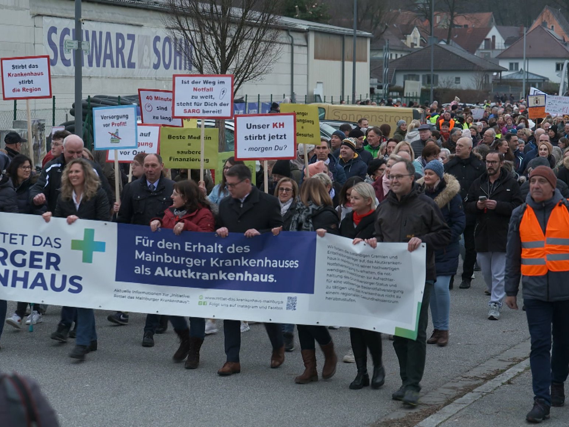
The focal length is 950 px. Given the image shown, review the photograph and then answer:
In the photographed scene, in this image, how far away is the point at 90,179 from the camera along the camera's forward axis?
28.3 ft

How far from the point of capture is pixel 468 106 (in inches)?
1628

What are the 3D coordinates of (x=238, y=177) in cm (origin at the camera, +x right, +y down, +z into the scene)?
(-38, -30, 790)

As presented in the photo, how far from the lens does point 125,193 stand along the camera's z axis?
9205mm

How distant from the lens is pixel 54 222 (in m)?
8.54

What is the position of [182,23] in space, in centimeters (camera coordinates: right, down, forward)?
(-348, -646, 3222)

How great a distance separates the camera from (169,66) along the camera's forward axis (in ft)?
138

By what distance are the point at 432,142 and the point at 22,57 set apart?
554 centimetres

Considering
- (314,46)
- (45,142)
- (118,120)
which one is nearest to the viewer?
(118,120)

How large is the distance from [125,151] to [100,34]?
2574 cm

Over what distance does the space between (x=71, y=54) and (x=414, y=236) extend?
3049 cm

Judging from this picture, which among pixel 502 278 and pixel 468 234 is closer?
pixel 502 278

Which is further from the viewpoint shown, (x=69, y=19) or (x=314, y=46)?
(x=314, y=46)

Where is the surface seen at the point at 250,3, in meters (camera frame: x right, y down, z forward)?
(-1.07, -6.64, 30.00)

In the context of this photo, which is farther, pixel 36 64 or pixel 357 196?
pixel 36 64

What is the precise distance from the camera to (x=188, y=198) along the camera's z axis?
8274 mm

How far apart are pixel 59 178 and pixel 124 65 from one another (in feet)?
98.2

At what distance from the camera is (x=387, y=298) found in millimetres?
7479

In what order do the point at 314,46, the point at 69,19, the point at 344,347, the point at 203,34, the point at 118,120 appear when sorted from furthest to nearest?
the point at 314,46 → the point at 69,19 → the point at 203,34 → the point at 118,120 → the point at 344,347

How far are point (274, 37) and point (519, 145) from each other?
18.8 m

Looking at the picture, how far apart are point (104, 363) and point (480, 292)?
5.83 m

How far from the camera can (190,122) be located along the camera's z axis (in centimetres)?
1512

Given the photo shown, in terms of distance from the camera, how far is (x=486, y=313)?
11034 millimetres
